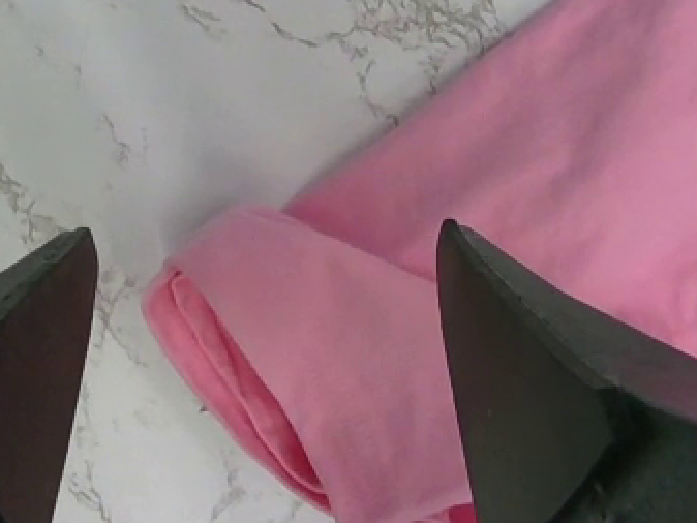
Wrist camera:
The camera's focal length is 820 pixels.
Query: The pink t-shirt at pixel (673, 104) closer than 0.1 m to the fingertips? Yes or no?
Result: no
